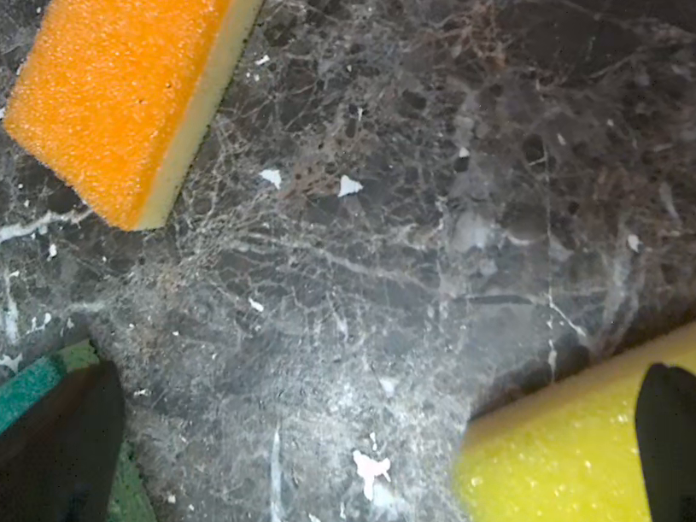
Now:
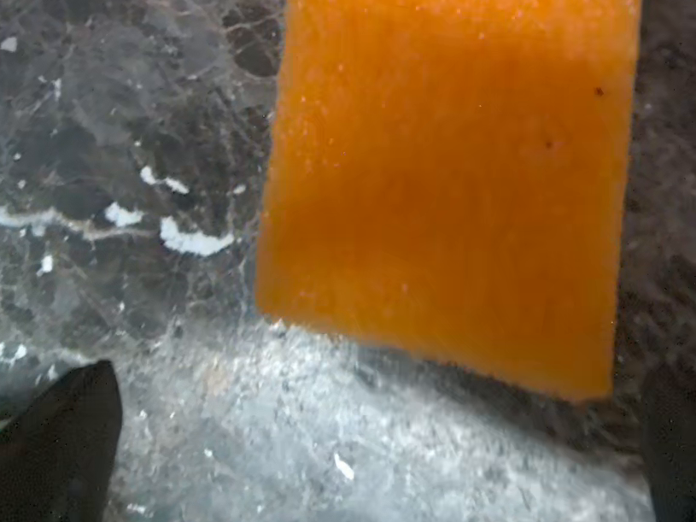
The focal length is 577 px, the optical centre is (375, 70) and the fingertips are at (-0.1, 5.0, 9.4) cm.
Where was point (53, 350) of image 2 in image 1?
[67, 307]
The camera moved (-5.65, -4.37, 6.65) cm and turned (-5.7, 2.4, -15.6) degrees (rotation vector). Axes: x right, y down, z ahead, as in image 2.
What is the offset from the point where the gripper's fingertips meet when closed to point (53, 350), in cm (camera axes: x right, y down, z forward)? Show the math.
Match in image 1: (67, 307)
Lens distortion: small
With the camera's turn undone = (67, 307) rotated by (5.7, -2.4, 15.6) degrees = (0, 155)
Shift in y = 155 - 350 = -195 px
Pixels from centre = 155 - 70 = 85 px
Depth = (focal length · move down - pixels from centre · move ahead) / shift = (577 · (-4.37) - 85 · 6.65) / (-195) = (-2521.49 - 565.25) / (-195) = -3086.74 / (-195) = 15.8 cm
Right of the camera ≈ -8.8 cm
Down from the camera ≈ 7.2 cm
From the fingertips = (right, down, depth) - fingertips = (-8.8, 7.2, 15.8) - (-0.1, 5.0, 9.4) = (-8.7, 2.2, 6.4) cm
Is that point where the fingertips would close? no
